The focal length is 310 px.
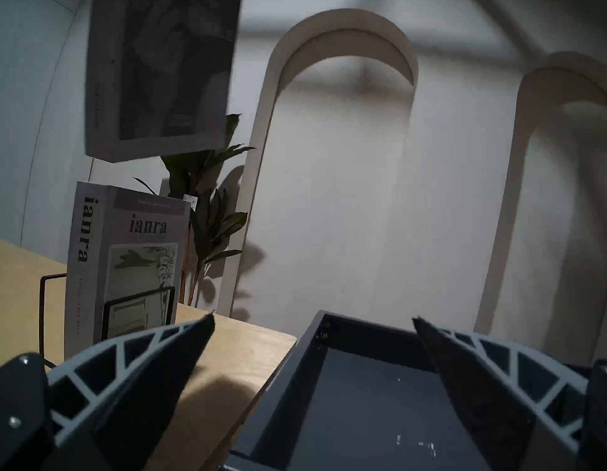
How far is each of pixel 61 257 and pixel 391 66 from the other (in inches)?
96.52

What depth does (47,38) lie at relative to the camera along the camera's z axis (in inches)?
70.85

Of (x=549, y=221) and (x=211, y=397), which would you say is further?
(x=549, y=221)

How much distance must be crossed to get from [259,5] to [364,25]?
61.1 centimetres

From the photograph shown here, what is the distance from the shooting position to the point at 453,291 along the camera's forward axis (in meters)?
1.38

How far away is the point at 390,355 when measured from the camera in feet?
1.50

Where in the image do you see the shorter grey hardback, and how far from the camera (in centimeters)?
[123, 263], 32.8 centimeters

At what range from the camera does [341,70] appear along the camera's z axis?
171.6 centimetres

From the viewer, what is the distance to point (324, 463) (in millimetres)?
232

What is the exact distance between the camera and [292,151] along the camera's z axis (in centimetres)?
177.4

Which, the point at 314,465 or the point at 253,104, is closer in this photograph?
the point at 314,465

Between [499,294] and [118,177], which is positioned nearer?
[499,294]

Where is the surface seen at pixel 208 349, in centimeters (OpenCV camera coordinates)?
(-17.2, 20.6, 54.3)

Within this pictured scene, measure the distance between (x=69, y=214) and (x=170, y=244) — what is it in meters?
2.13

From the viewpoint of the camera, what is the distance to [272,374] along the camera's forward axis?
0.51 m

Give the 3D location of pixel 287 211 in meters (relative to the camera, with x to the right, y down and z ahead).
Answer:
(-0.092, -0.139, 1.777)

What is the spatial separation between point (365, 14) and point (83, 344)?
6.188ft

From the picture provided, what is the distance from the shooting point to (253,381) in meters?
0.47
